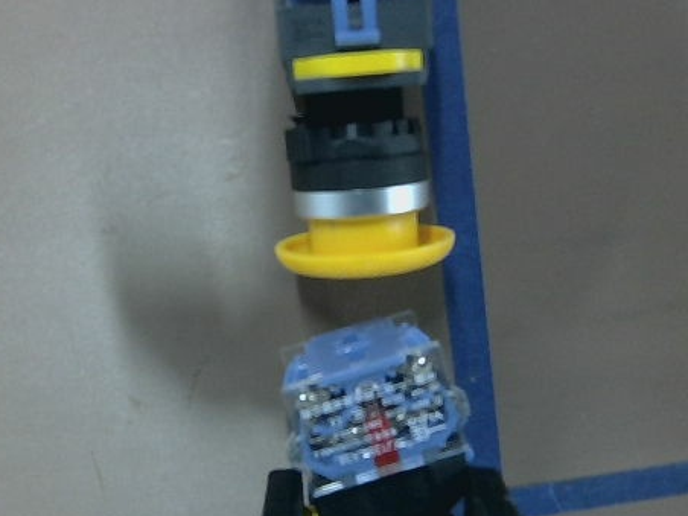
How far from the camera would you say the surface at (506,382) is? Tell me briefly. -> About 18.6 cm from the camera.
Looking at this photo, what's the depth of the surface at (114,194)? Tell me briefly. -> Looks like 16.7 cm.
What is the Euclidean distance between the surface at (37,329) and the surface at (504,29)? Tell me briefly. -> Estimated: 13.4 cm.
